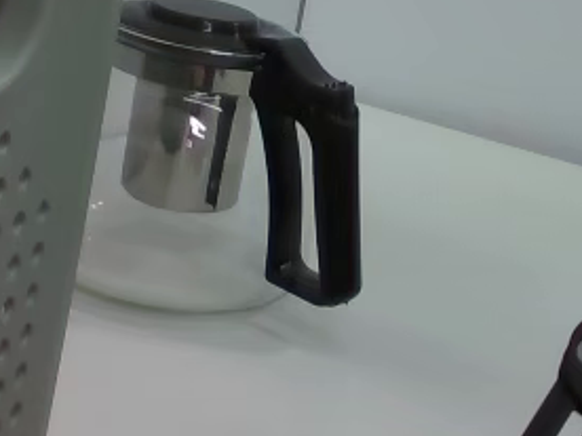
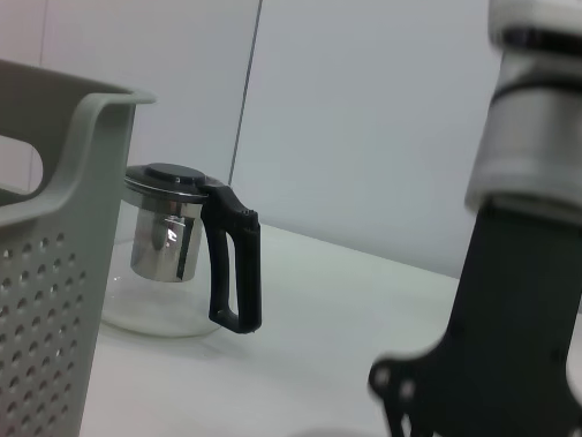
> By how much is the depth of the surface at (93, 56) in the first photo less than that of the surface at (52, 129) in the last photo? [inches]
1.8 inches
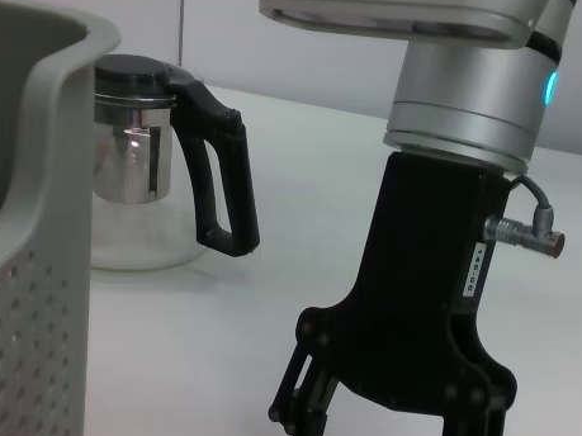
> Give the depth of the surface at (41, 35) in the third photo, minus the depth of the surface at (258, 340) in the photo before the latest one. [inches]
-12.0 inches
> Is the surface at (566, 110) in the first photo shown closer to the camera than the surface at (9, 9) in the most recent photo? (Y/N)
N
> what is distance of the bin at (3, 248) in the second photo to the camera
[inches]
around 9.0 inches
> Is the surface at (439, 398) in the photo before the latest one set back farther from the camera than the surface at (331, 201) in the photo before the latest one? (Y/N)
N
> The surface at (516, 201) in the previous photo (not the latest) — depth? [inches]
around 11.1 inches
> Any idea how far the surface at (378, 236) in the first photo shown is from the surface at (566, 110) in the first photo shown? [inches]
around 11.2 inches
